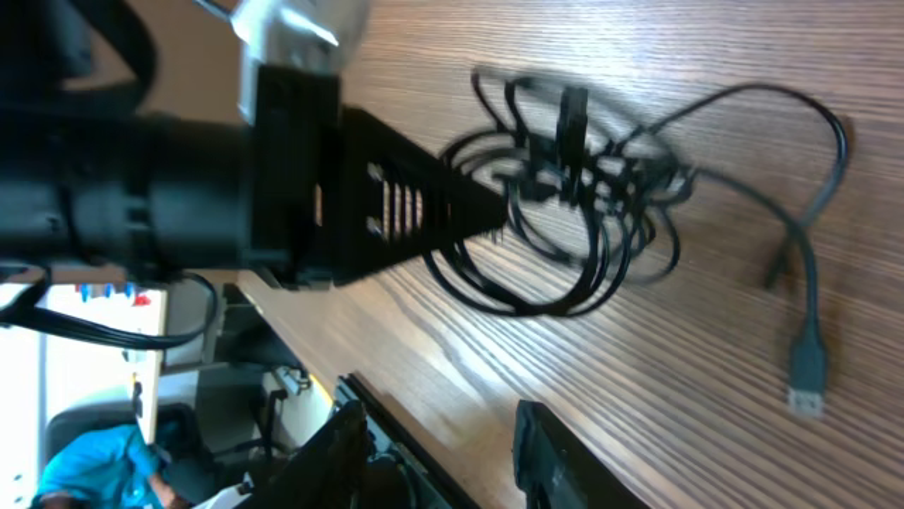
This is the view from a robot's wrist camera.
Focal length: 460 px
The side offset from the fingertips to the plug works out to 0.18 m to the right.
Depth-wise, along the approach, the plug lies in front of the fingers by 0.11 m.
